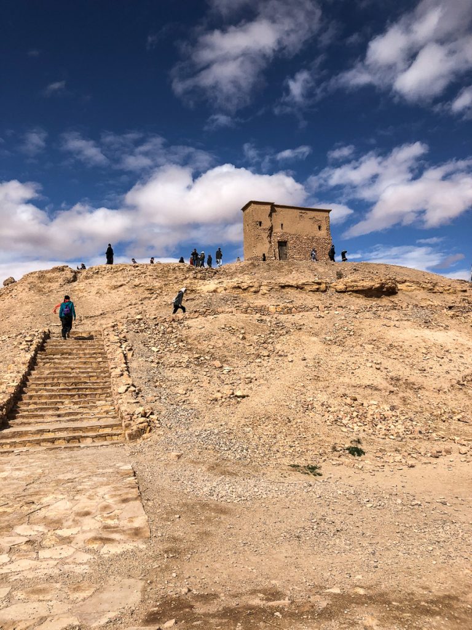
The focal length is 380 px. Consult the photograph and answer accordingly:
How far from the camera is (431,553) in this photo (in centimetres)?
441

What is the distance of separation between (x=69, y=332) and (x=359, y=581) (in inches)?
582

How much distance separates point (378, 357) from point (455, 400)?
2.88 m

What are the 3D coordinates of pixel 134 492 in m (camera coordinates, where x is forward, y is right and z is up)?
(5.80, -1.57, -2.74)

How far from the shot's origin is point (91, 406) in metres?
10.6

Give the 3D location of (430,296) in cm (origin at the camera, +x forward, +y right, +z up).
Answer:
(2244, 1164, 112)

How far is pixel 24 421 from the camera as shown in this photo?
9516 mm

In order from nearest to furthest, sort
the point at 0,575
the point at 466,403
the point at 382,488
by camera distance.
the point at 0,575
the point at 382,488
the point at 466,403

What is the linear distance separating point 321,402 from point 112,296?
16.2 metres

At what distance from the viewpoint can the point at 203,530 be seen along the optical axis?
16.0 ft

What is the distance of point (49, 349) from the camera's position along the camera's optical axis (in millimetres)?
14219

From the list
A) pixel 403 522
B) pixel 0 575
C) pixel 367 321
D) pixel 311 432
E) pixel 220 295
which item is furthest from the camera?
pixel 220 295

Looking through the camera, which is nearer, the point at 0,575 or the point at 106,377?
the point at 0,575

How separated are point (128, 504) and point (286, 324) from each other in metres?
11.8

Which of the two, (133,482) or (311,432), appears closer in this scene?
(133,482)

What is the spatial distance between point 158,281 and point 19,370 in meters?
12.8

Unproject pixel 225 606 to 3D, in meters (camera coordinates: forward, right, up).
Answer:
(3.27, -0.09, -2.54)

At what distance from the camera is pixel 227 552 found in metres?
4.36

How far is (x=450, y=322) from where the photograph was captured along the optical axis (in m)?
18.6

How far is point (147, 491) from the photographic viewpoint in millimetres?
5980

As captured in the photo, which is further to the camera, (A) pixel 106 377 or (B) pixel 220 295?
(B) pixel 220 295

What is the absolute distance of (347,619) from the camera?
3002mm

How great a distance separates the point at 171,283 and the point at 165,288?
0.48 m
